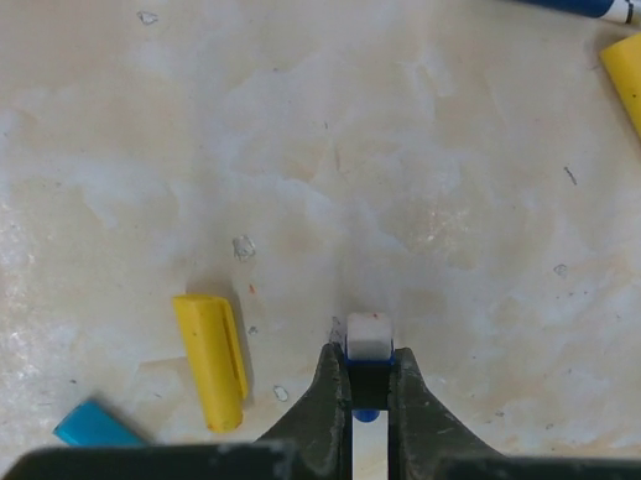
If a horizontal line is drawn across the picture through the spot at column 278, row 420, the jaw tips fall above it.
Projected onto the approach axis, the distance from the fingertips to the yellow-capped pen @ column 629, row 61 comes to 6 centimeters.
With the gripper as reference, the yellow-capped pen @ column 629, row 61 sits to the right.
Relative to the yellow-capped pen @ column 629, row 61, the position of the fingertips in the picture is lower.
